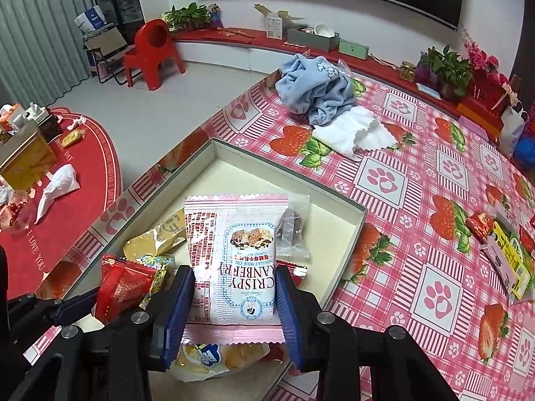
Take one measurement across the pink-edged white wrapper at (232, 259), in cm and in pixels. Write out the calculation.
Real size ≈ 4.1 cm
Endpoints: (190, 260), (275, 259)
Size in pixels = sqrt((275 - 190)^2 + (260 - 259)^2) = 85 px
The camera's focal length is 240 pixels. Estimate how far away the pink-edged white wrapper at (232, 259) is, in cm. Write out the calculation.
Distance = focal length * real size / size in pixels = 240 * 4.1 / 85 = 11.6 cm
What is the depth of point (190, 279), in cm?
10.9
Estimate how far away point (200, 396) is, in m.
0.170
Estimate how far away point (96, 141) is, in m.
0.603
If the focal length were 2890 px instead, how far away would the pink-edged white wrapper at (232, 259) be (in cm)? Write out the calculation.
Distance = focal length * real size / size in pixels = 2890 * 4.1 / 85 = 139.4 cm
